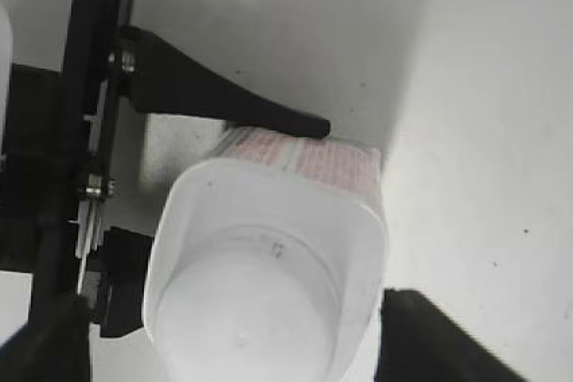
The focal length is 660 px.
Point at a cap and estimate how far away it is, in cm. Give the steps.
Position in the image: (242, 328)
Edge pixels: (170, 281), (330, 361)
Apparent size = √((330 - 170)² + (361 - 281)²) = 179 px
True size ≈ 3.7 cm
Distance from the camera = focal length · true size / apparent size = 660 · 3.7 / 179 = 13.6 cm
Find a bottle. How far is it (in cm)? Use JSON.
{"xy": [347, 193], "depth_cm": 15.8}
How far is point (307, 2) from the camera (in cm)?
23.6
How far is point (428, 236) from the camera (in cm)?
25.2
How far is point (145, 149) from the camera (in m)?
0.265
